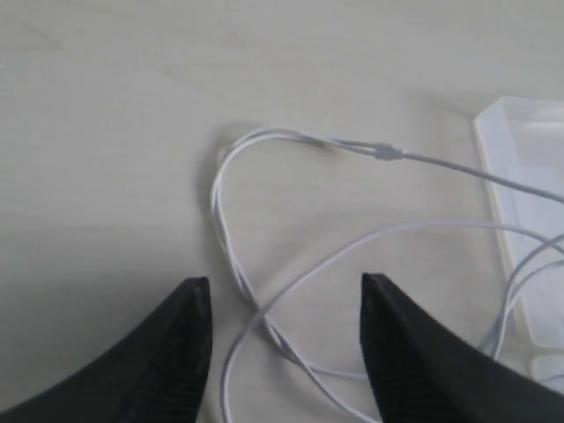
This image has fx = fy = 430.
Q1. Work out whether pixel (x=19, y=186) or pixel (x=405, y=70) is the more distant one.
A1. Pixel (x=405, y=70).

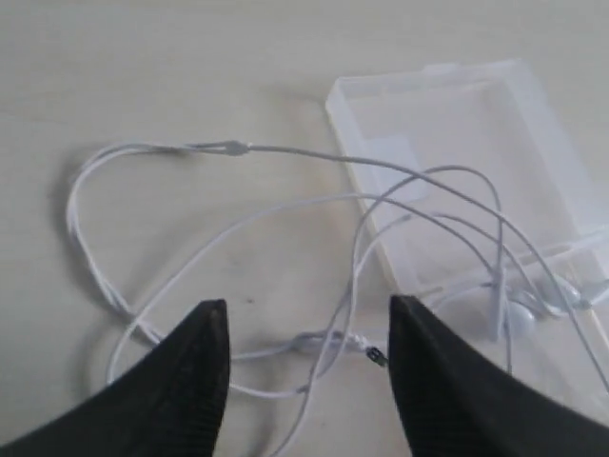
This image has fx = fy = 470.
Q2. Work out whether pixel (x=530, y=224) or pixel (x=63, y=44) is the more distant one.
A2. Pixel (x=530, y=224).

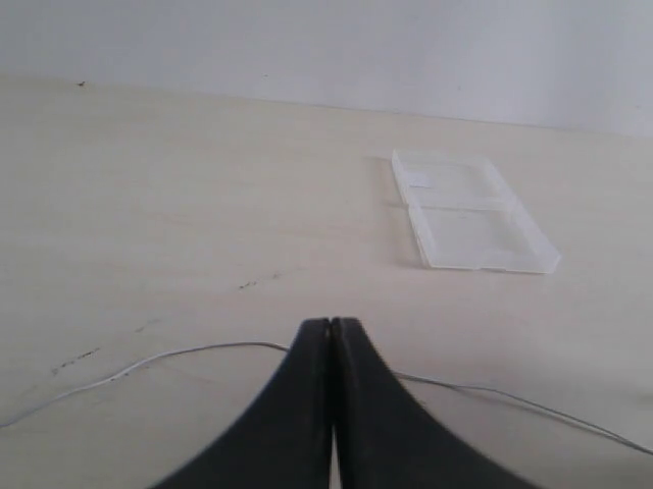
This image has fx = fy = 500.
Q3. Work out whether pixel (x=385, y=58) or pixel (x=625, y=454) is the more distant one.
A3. Pixel (x=385, y=58).

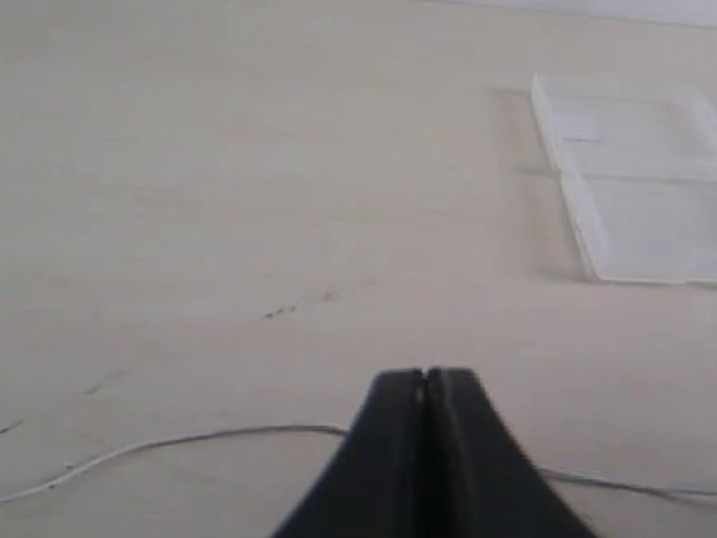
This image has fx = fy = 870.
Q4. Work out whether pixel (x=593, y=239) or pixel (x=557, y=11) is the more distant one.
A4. Pixel (x=557, y=11).

